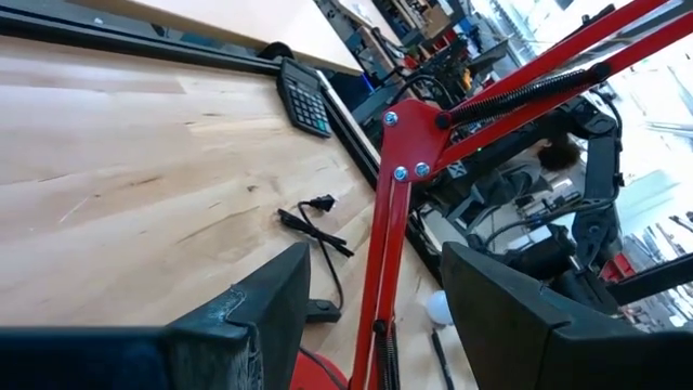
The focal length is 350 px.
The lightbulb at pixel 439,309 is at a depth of 667mm.
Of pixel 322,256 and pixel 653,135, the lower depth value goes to pixel 322,256.
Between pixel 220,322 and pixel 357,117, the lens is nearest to pixel 220,322.
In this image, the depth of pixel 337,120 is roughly 810mm.
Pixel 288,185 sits 536mm from the camera.
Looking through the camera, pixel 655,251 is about 4055mm away.
